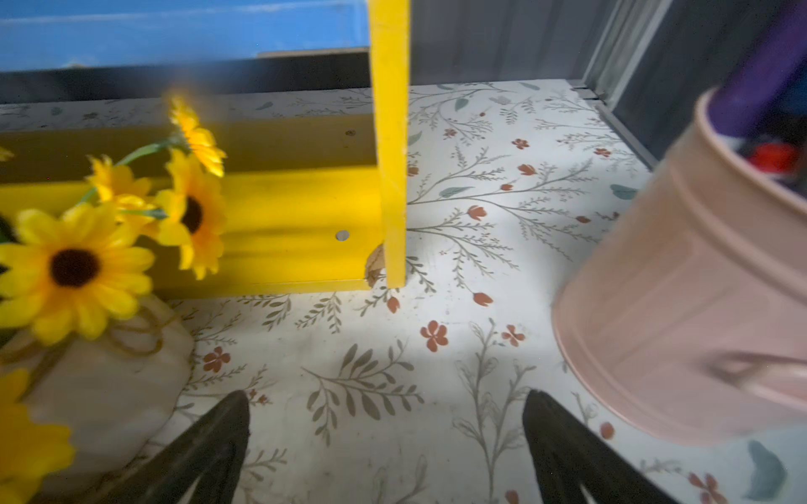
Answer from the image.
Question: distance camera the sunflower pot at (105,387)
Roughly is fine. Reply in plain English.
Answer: The camera is 11 cm from the sunflower pot at (105,387).

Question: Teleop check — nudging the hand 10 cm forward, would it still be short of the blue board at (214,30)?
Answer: no

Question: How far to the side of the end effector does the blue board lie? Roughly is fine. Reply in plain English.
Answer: Roughly 5 cm left for the blue board.

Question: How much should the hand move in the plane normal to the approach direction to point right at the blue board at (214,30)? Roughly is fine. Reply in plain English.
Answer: To line the gripper up with the blue board at (214,30) in its own frame, it should move 5 cm left and 10 cm up.

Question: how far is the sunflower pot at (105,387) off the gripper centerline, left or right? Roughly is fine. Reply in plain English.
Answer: Best guess: 11 cm left.

